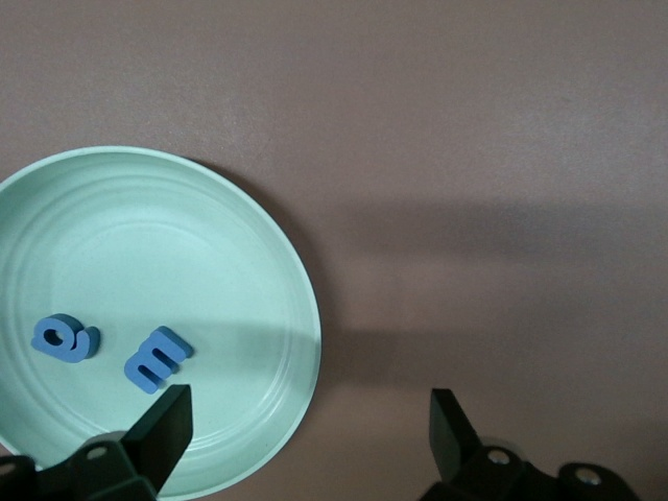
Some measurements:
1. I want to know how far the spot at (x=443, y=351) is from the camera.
0.244 m
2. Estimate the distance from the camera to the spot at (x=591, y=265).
0.235 m
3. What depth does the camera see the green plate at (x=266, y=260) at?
0.223 m
